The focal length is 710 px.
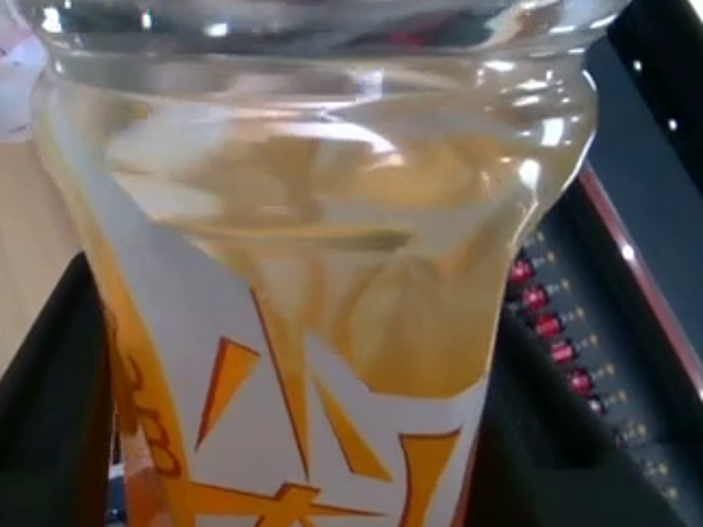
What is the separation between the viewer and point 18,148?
1.243 ft

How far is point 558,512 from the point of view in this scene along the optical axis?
0.077 m

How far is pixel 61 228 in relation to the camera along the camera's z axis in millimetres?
384

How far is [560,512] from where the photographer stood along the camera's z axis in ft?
0.253

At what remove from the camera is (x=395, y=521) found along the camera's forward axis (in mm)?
86
